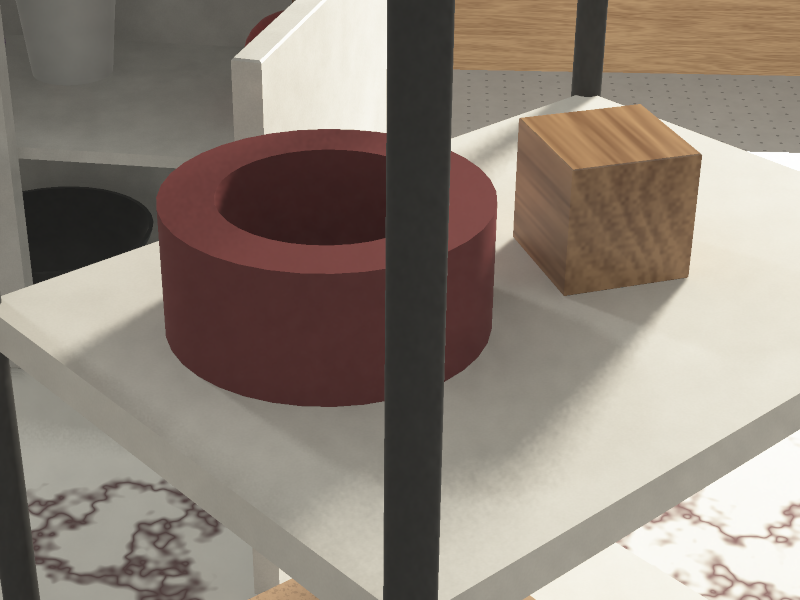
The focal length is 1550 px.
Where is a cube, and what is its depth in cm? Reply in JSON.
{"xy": [605, 198], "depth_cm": 54.5}
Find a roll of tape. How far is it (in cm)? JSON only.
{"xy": [302, 294], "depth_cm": 47.4}
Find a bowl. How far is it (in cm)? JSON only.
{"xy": [81, 228], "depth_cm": 115.0}
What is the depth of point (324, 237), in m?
0.571
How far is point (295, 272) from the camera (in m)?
0.471
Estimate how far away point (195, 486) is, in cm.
47.1
